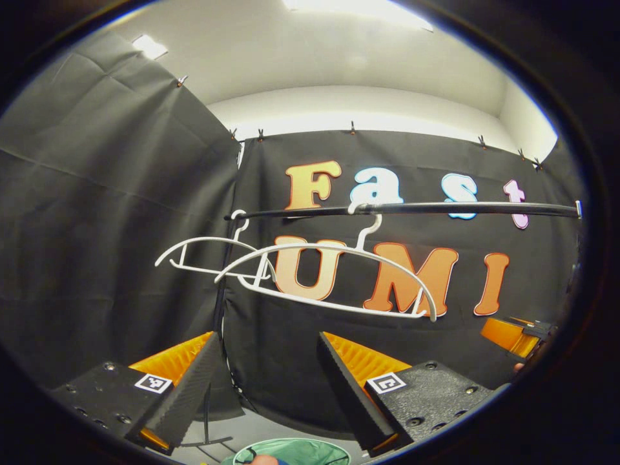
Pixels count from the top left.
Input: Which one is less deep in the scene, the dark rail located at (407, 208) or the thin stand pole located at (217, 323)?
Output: The dark rail
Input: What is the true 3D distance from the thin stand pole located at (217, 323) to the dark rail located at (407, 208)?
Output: 98.8 cm
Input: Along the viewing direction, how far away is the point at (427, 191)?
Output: 74.8 cm
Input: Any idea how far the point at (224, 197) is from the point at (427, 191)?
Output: 94.9 cm
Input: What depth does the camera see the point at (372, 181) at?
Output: 83.2 cm
